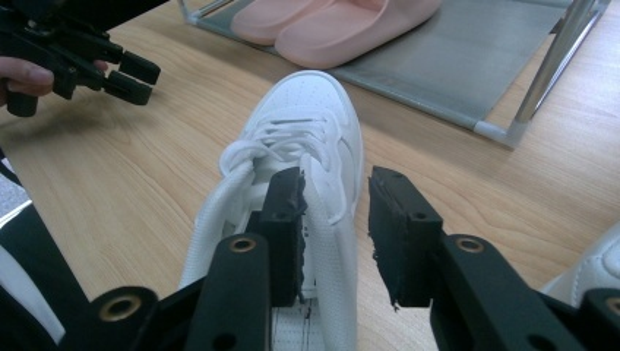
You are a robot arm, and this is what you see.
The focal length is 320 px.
**Is it pixel (413, 212) or pixel (553, 204) that's closer to the camera?
A) pixel (413, 212)
B) pixel (553, 204)**
A)

**How far from the camera would you say pixel (611, 183) is?
A) 231 mm
B) 1058 mm
C) 637 mm
D) 383 mm**
A)

**Please verify whether the lens is less than 200 mm from pixel (562, 68).
A) Yes
B) No**
B)

**From the camera's point of view, is pixel (67, 95) or pixel (183, 57) farther away?
A) pixel (67, 95)
B) pixel (183, 57)**
B)

**How far away does pixel (395, 168) sit from the point where this was shot?
A) 265 mm
B) 189 mm**
A)

